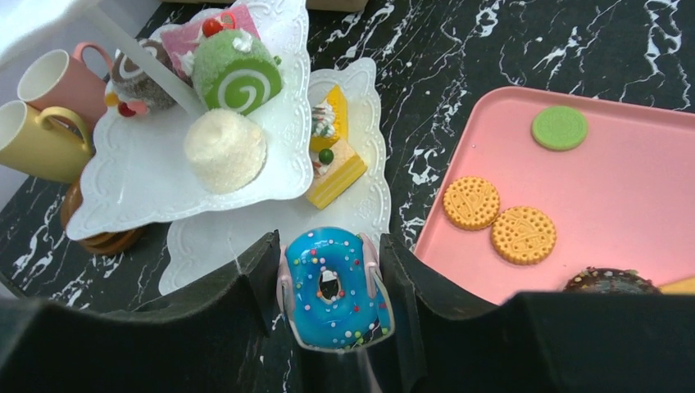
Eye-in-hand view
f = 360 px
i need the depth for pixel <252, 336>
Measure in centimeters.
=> About 10.2 centimeters
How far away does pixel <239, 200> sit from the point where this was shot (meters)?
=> About 0.224 meters
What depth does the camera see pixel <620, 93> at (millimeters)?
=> About 321 millimeters
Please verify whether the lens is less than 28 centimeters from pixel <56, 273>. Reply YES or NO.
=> NO
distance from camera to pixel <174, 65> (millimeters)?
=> About 247 millimeters
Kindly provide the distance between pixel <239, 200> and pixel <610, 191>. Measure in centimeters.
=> About 29.0 centimeters
